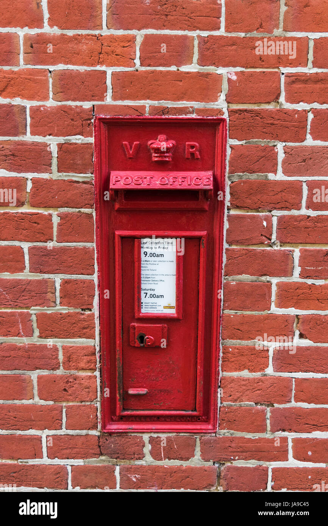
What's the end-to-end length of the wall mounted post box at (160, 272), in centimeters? around 62.6 centimeters
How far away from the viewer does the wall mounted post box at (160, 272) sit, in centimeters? Roughly 92.3 centimeters from the viewpoint.
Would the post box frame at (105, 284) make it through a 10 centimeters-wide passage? No
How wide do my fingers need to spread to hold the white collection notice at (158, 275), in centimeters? Something like 6.9 centimeters.
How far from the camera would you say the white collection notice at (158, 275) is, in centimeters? I'd say 92.5 centimeters.
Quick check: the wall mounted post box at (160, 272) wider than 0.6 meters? No
